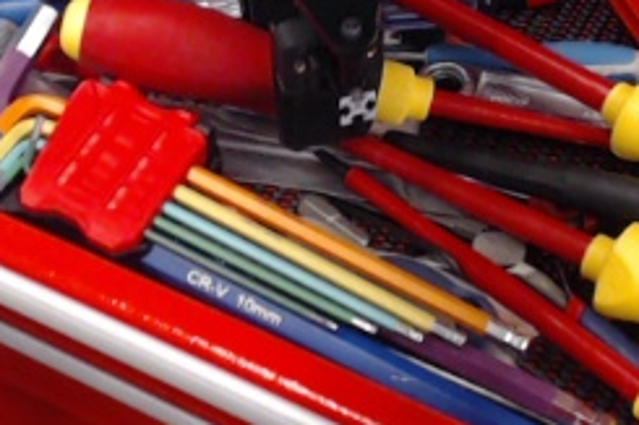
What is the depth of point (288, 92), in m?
0.43
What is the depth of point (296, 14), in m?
0.44
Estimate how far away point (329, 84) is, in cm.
41.5
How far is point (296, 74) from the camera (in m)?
0.42
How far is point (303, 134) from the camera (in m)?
0.45
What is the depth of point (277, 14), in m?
0.48
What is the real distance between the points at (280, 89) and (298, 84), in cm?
1.1
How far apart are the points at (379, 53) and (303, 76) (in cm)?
2.1
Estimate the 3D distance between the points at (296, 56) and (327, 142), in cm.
4.8
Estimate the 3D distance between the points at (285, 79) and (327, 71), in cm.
1.5
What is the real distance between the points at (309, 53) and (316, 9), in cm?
1.7
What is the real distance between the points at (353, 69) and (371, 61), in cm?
2.4
